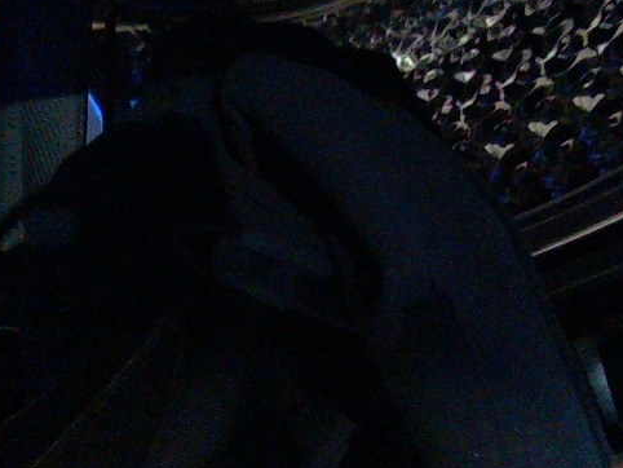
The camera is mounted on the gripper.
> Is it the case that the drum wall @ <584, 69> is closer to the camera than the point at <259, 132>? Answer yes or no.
No.
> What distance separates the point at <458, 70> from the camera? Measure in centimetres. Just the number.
42.4
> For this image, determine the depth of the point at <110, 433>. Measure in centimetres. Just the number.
7.9
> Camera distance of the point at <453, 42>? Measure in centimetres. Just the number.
43.9
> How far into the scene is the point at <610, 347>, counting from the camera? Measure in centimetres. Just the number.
9.5
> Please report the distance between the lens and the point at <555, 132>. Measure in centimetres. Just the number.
33.6
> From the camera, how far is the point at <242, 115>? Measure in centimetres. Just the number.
19.0
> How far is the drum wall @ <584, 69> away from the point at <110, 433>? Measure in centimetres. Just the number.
36.5
